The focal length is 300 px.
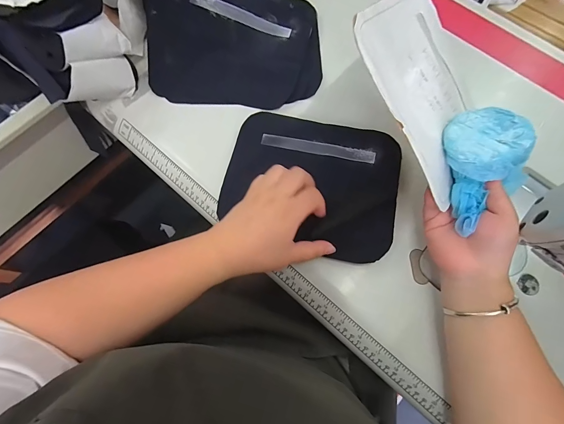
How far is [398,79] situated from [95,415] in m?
0.332

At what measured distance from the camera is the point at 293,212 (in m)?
0.301

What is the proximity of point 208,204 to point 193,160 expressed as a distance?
0.210ft

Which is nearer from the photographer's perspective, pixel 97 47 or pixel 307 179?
pixel 307 179

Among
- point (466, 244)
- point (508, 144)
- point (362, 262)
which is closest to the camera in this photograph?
point (508, 144)

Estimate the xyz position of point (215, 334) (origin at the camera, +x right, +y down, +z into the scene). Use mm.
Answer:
(-87, 161, 389)

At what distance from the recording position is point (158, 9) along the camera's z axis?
423mm

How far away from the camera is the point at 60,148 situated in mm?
493

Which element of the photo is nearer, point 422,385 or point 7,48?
point 422,385

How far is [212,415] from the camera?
0.637 ft

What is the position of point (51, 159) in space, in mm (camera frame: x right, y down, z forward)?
(-376, -86, 494)

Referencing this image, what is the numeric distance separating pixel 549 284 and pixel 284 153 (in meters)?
0.369

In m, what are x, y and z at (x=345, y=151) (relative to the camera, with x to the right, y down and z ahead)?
(0.084, -0.079, 0.390)

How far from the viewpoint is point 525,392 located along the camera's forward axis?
0.248m

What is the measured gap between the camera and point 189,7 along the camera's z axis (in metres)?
0.431

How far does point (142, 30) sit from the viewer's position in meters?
0.442

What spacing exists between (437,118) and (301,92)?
194 millimetres

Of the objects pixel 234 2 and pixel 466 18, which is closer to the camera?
pixel 234 2

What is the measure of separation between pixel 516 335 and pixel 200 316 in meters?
0.365

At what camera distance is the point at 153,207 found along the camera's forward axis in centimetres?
102.4

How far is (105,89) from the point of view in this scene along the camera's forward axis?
40.5 cm

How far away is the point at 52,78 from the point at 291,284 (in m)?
0.391

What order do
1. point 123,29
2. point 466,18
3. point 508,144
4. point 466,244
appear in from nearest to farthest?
point 508,144, point 466,244, point 123,29, point 466,18
